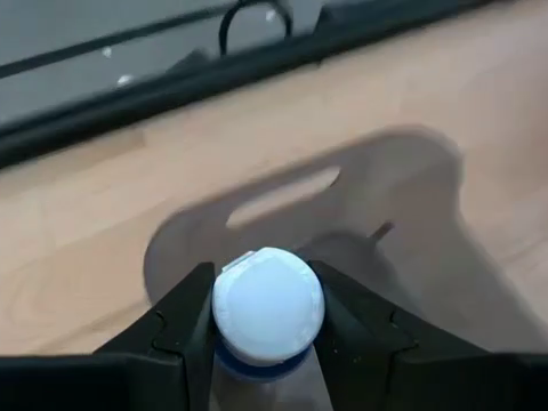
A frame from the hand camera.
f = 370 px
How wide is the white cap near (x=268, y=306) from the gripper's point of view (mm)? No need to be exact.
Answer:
27
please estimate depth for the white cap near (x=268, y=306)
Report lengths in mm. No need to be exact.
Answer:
86
